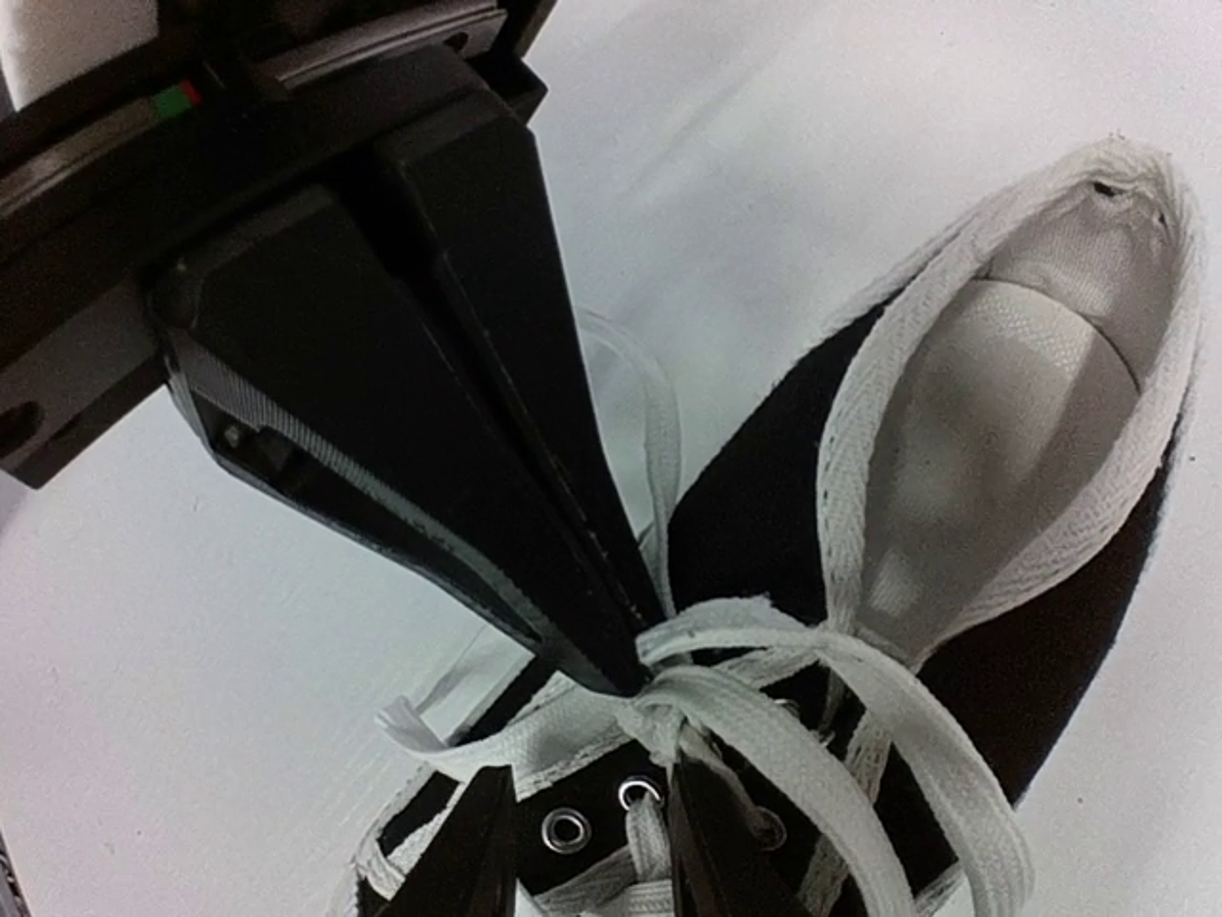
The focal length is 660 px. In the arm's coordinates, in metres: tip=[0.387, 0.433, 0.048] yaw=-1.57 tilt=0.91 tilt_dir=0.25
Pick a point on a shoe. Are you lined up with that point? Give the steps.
Shoe: at (936, 505)
Spot straight below the gripper: (609, 790)
Gap right in the image ~ 0.061 m
Gap up in the image ~ 0.046 m
Image right, in the arm's axes = (cos(yaw), sin(yaw)) = (cos(-1.57), sin(-1.57)) = (0.001, -1.000)
Image up, in the arm's axes = (-sin(yaw), cos(yaw)) = (1.000, 0.001)
Move = gap right * image right + gap up * image up = 0.061 * (0.001, -1.000) + 0.046 * (1.000, 0.001) = (0.046, -0.061) m
Target = tip + move = (0.387, 0.433) + (0.046, -0.061) = (0.433, 0.372) m
Length of the move = sqrt(0.046**2 + (-0.061)**2) = 0.076 m
Lined up (within 0.02 m)? 0.076 >= 0.02, so no
